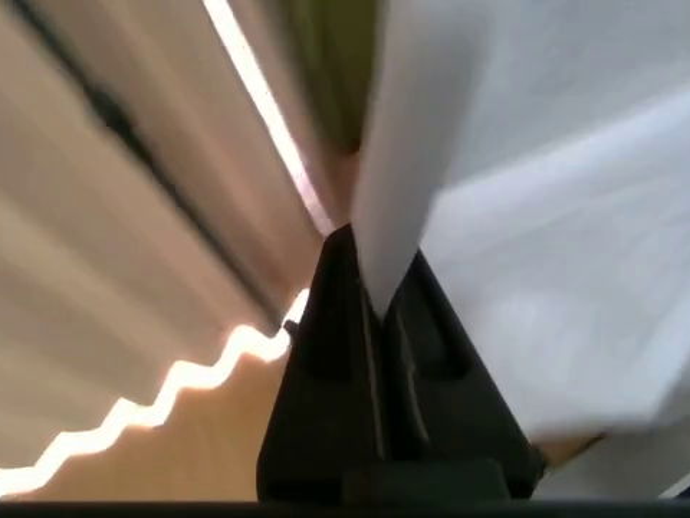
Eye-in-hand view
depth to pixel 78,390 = 0.99 metres
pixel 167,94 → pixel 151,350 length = 0.61 metres
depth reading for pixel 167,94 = 0.69 metres
